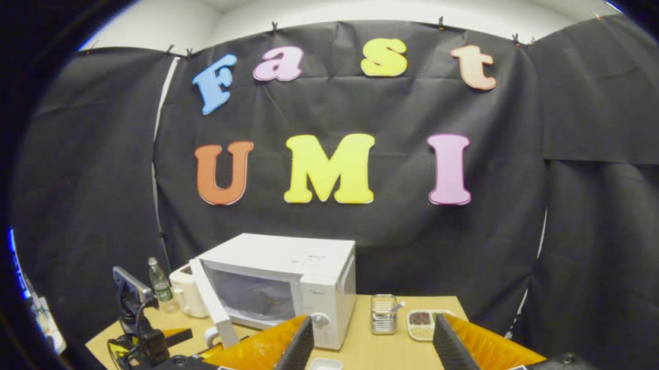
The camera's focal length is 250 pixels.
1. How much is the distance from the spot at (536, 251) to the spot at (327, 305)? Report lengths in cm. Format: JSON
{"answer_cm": 93.4}
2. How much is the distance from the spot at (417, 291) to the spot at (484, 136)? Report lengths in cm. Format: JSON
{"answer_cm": 77.6}
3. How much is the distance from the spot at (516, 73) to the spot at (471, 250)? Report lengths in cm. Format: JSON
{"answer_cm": 94.8}
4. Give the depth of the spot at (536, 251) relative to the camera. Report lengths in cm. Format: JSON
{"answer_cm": 73.1}
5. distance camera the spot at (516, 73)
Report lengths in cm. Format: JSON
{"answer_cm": 74.0}
